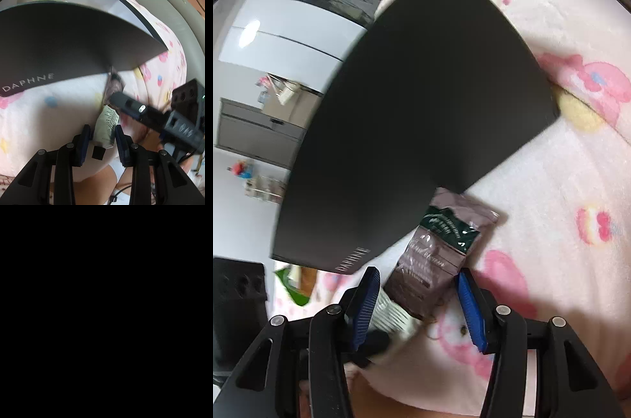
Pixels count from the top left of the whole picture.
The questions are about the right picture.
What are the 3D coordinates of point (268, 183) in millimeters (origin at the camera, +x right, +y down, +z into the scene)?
(-2098, -386, 2121)

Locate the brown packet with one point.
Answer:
(435,254)

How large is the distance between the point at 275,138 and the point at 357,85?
3.000m

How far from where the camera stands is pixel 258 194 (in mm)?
1991

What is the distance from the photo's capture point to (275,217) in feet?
6.825

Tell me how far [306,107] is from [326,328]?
2221mm

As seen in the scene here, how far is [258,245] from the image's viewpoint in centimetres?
174.7

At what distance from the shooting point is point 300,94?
4.799 feet

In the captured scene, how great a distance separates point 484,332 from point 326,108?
10.3 centimetres

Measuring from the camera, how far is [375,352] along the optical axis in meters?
0.118

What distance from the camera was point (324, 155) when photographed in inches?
3.02

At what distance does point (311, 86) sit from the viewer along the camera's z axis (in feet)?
4.658

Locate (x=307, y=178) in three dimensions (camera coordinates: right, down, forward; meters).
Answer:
(-0.055, -0.015, 0.083)

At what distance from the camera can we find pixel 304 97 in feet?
4.958
